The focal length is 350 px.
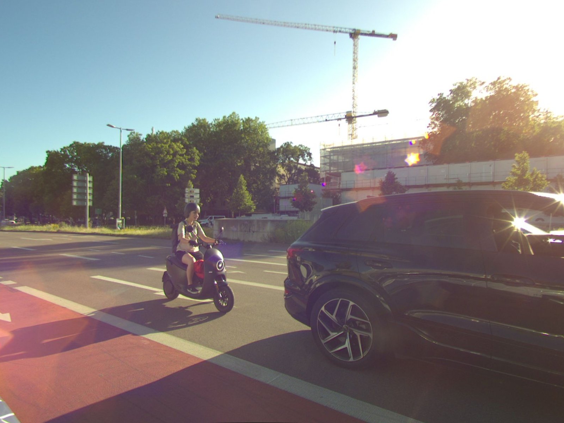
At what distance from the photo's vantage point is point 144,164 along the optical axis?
58.9 metres

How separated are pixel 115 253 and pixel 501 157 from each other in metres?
51.8

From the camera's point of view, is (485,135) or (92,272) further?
(485,135)

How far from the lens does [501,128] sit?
1939 inches

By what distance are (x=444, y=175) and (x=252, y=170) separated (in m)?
42.4

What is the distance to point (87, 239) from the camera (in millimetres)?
22681

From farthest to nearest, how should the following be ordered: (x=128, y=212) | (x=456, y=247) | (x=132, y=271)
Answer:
1. (x=128, y=212)
2. (x=132, y=271)
3. (x=456, y=247)

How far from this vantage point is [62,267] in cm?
997

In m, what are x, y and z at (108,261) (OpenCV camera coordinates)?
(-5.82, 1.61, 11.36)

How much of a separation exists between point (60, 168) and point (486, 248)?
90.5 metres

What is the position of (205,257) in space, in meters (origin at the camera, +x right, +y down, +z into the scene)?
(-1.30, 0.74, 5.81)

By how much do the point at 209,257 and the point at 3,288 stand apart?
17.1 ft

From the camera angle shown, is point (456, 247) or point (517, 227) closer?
point (456, 247)

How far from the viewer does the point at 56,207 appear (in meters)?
75.0

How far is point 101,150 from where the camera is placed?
7295 centimetres

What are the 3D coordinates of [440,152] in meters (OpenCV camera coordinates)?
(27.32, -9.90, 63.21)

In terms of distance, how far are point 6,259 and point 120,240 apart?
943cm

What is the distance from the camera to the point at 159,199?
210 ft

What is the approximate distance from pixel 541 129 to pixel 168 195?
2183 inches

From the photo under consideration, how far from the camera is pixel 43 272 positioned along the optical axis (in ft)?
29.6

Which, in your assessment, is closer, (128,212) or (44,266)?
(44,266)

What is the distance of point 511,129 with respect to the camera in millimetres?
48652

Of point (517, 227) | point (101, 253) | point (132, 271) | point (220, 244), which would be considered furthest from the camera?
point (101, 253)
